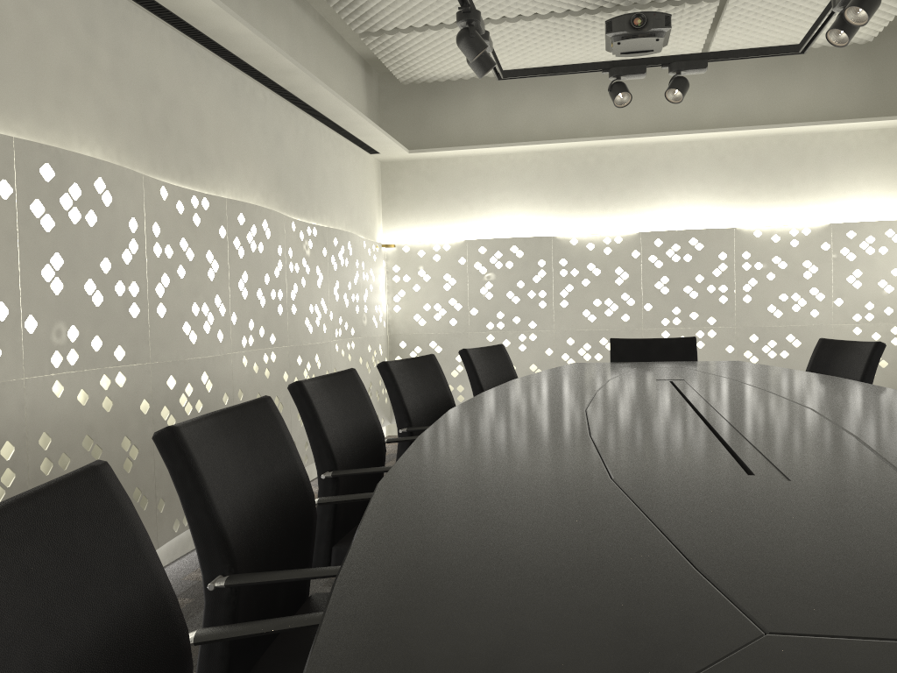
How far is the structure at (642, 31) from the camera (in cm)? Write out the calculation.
Opposite edges: (605, 34), (671, 30)
True span ~ 34.6 cm
Apparent span = sqrt((671 - 605)**2 + (34 - 30)**2) = 66 px
Focal length ~ 780 px
Depth = focal length * true span / apparent span = 780 * 34.6 / 66 = 408.9 cm
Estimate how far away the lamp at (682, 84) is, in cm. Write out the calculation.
Opposite edges: (668, 67), (707, 67)
True span ~ 18.7 cm
Apparent span = 707 - 668 = 39 px
Depth = focal length * true span / apparent span = 780 * 18.7 / 39 = 374.0 cm
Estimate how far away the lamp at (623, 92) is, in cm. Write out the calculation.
Opposite edges: (622, 66), (622, 107)
True span ~ 19.9 cm
Apparent span = 107 - 66 = 41 px
Depth = focal length * true span / apparent span = 780 * 19.9 / 41 = 378.6 cm
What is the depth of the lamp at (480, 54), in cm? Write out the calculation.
Opposite edges: (471, 24), (479, 77)
True span ~ 22.8 cm
Apparent span = sqrt((479 - 471)**2 + (77 - 24)**2) = 54 px
Depth = focal length * true span / apparent span = 780 * 22.8 / 54 = 329.3 cm
